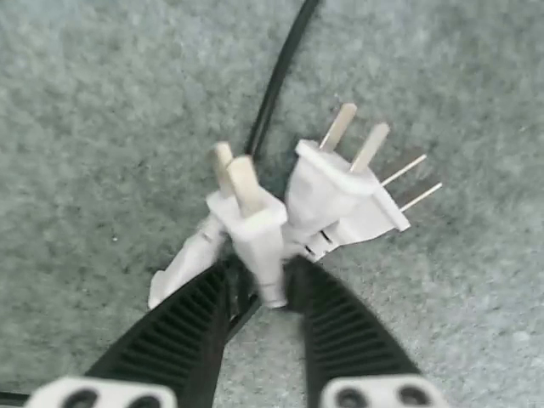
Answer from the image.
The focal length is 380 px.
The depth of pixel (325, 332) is 9 centimetres.
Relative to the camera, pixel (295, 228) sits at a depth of 11 centimetres.
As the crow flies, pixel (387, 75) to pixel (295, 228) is 5 centimetres.
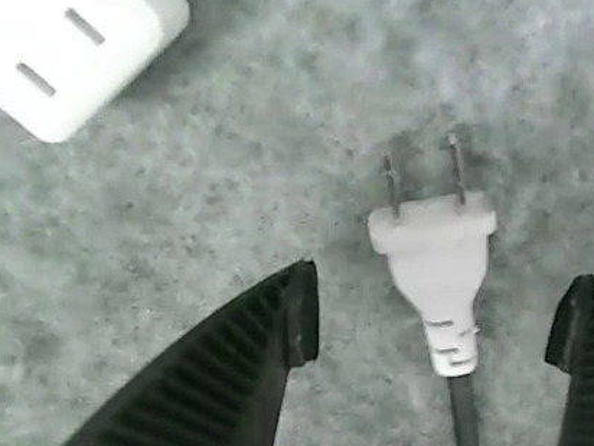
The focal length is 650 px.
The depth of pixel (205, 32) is 12 centimetres.
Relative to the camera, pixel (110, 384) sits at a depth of 16 centimetres.
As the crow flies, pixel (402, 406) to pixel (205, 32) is 10 centimetres.
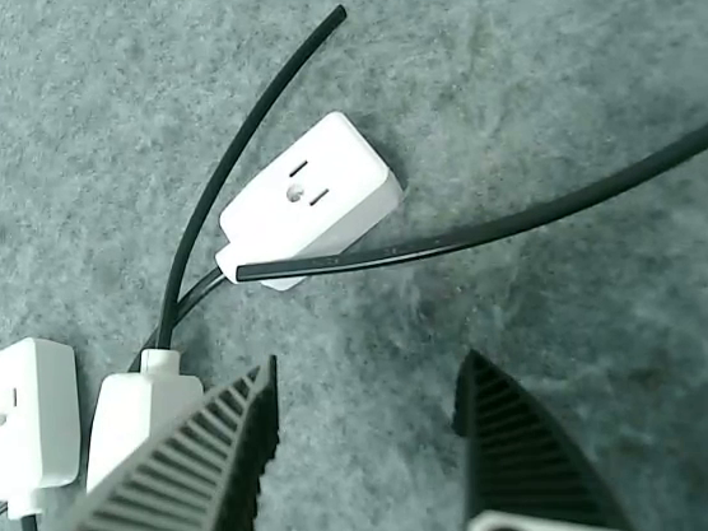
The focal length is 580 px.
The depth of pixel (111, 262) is 22 centimetres.
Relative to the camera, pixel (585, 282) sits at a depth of 15 centimetres.
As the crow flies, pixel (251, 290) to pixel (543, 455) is 11 centimetres.
